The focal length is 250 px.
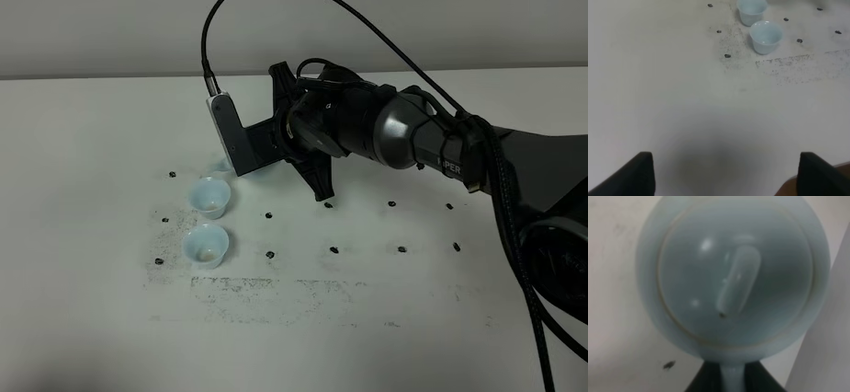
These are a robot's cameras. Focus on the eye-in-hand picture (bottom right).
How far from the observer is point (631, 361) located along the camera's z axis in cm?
17.7

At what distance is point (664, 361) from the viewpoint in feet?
0.642

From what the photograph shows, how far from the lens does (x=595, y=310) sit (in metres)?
0.149

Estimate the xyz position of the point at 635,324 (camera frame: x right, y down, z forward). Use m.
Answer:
(-0.056, 0.020, 0.169)

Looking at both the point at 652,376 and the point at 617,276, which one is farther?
the point at 652,376

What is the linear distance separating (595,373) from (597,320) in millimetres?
38

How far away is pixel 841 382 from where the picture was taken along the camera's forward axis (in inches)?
12.42

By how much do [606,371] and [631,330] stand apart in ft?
0.105

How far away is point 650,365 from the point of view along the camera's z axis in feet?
0.623

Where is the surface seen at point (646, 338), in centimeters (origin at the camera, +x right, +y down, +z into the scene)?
(-5.1, 3.1, 17.8)

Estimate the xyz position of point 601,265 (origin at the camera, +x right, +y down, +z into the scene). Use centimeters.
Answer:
(-6.7, -1.7, 14.3)

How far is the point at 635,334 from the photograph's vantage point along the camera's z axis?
172mm

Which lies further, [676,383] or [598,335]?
[676,383]

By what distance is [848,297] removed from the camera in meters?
0.324

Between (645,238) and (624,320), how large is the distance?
2.18 inches

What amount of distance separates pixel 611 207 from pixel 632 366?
0.108 m

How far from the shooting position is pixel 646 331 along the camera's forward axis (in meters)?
0.176

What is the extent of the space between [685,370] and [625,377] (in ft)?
0.165

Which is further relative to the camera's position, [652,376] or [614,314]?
[652,376]

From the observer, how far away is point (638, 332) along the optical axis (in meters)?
0.173
